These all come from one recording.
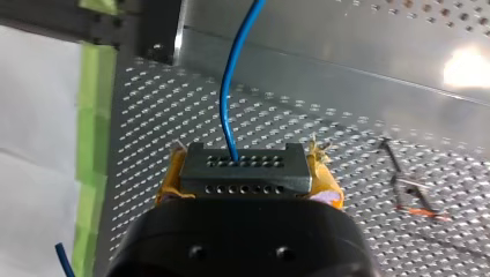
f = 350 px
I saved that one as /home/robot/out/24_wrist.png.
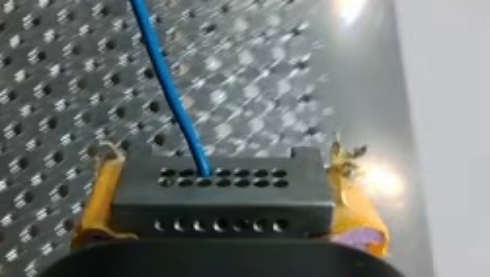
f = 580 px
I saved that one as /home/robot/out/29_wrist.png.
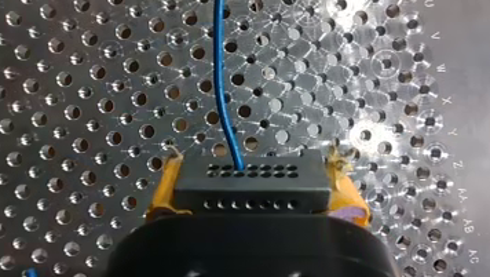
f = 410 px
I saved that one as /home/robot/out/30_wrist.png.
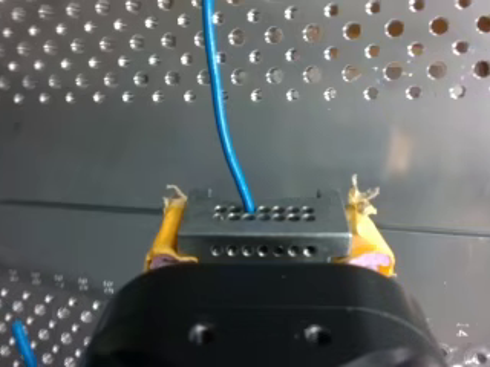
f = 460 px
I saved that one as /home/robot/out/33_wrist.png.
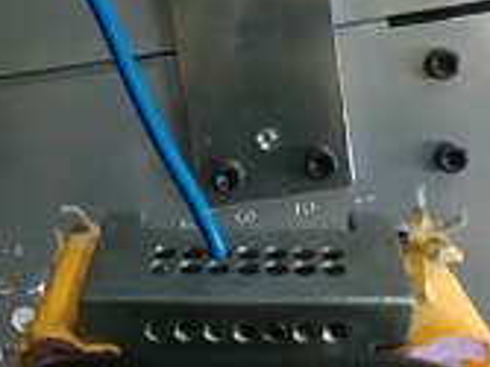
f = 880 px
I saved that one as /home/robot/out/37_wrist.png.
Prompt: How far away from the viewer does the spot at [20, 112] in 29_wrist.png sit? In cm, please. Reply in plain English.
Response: Maybe 33.8 cm.

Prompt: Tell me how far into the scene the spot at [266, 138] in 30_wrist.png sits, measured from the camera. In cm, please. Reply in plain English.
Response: 25.5 cm or so.

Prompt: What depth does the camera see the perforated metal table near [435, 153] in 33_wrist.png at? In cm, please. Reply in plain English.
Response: Somewhere near 22.6 cm.

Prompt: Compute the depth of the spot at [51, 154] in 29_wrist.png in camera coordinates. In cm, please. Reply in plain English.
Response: Close to 34.0 cm.

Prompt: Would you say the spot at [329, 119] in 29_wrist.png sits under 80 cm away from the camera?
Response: Yes.

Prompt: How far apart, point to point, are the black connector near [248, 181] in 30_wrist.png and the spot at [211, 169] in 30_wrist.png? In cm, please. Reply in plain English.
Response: Approximately 1.3 cm.

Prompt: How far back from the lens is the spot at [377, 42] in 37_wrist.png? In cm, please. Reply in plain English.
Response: I'd estimate 28.5 cm.

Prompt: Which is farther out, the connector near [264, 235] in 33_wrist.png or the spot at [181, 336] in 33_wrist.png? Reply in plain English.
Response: The connector near [264, 235] in 33_wrist.png is farther.

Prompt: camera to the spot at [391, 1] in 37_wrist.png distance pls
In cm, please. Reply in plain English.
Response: Looks like 28.3 cm.

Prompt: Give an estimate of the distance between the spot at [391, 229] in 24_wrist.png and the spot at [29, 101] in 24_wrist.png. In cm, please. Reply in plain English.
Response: About 55.6 cm apart.

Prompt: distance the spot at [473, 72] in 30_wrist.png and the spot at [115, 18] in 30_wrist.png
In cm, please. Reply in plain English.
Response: approx 22.2 cm

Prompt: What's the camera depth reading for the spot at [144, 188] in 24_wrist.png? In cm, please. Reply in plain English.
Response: 52.9 cm from the camera.

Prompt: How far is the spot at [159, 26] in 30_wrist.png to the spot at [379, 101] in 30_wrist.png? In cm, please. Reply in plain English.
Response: About 14.3 cm, straight-line.

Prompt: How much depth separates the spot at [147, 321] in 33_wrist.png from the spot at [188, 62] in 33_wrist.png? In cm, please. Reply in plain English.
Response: Close to 18.6 cm.

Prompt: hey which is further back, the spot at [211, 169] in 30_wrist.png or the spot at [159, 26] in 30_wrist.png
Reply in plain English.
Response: The spot at [159, 26] in 30_wrist.png is farther.

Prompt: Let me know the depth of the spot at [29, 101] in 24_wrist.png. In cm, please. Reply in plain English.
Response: Roughly 52.6 cm from the viewpoint.

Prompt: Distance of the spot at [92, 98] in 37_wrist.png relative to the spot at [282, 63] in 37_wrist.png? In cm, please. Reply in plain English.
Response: Roughly 6.4 cm in a straight line.

